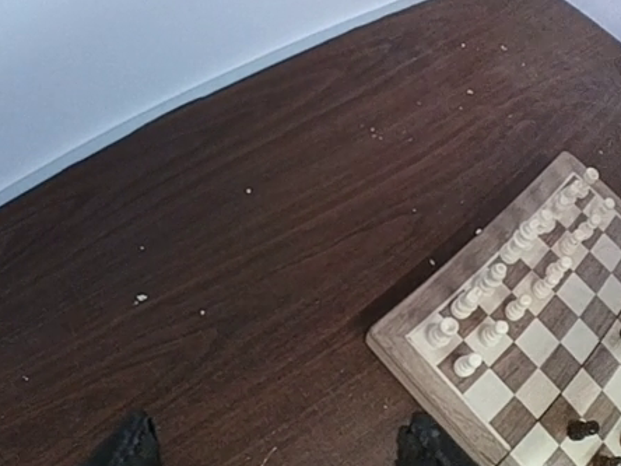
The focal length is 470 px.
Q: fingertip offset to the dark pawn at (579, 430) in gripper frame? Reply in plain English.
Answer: 22.7 centimetres to the right, 18.7 centimetres down and 11.4 centimetres forward in the hand's frame.
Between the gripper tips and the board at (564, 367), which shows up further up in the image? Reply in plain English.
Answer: In the image, the board at (564, 367) appears further up.
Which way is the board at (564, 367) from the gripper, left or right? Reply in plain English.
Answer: Right.
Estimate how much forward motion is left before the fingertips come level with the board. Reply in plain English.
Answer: 16.2 centimetres from the fingertips.
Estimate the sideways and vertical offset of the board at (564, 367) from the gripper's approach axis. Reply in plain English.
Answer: The alignment correction needed for the board at (564, 367) in the gripper's frame is 22.6 centimetres to the right and 16.5 centimetres down.
